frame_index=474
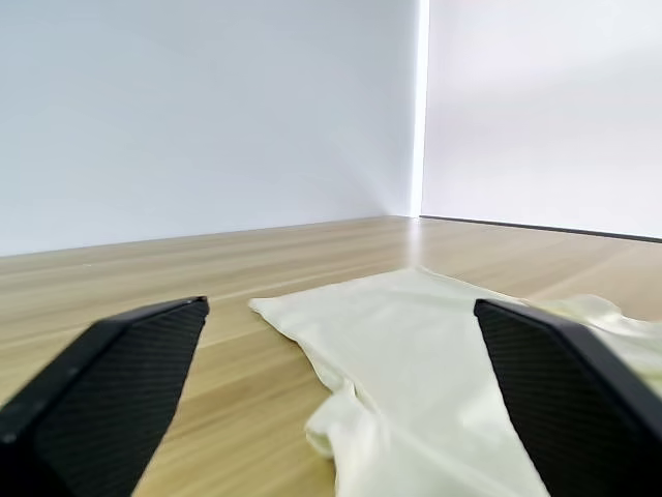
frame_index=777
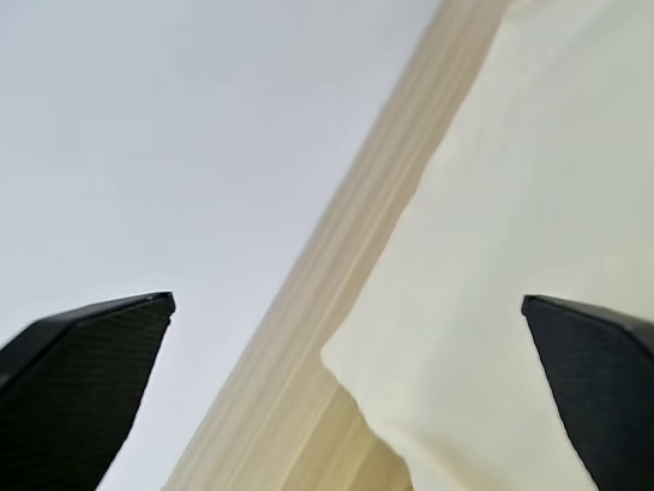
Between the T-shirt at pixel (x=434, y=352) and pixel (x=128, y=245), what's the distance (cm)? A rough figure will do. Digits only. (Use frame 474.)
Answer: 59
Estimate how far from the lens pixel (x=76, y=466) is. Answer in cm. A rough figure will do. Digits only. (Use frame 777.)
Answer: 6
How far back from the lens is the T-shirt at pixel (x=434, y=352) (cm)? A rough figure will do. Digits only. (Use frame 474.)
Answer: 27
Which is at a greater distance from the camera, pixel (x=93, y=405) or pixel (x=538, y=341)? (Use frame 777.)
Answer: pixel (x=538, y=341)
